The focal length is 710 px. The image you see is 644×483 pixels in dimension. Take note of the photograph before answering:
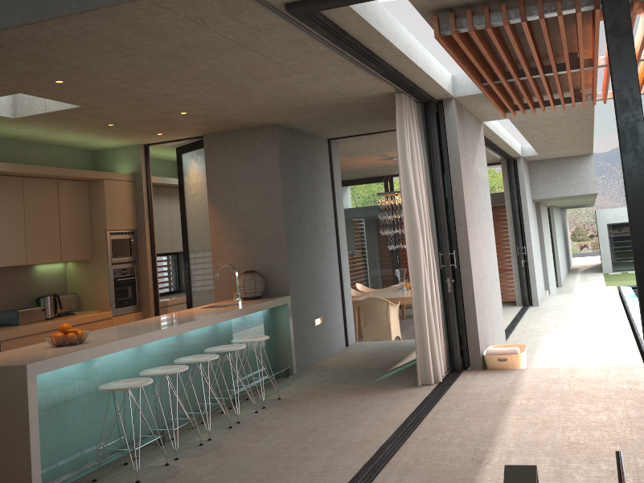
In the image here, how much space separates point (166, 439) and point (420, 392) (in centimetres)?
234

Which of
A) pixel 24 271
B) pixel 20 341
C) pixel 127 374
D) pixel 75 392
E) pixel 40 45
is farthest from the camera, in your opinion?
pixel 24 271

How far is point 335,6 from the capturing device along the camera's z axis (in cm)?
418

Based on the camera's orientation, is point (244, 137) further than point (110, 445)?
Yes

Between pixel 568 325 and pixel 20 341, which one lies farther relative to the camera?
pixel 568 325

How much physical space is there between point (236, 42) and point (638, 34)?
3.03 meters

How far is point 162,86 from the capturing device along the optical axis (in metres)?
6.10

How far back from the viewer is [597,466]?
4.43 meters

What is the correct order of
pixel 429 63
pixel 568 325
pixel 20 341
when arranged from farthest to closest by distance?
pixel 568 325
pixel 20 341
pixel 429 63

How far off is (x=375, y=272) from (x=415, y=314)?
1037cm

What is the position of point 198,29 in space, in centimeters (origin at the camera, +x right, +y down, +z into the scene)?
(-81, -139, 458)

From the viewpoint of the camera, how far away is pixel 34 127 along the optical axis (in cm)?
747

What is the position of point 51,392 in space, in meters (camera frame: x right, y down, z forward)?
(-1.84, 1.02, 5.05)

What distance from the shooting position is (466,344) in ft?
25.5

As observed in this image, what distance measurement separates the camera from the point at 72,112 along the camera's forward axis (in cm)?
687

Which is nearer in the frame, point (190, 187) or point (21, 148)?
point (21, 148)

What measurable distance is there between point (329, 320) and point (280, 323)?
130 centimetres

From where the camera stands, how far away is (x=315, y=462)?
16.6ft

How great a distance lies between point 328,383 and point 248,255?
190 cm

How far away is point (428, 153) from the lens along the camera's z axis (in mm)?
7857

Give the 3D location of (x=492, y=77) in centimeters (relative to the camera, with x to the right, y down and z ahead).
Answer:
(153, -147, 620)

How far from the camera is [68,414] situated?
5.20m

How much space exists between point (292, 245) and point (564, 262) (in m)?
23.4
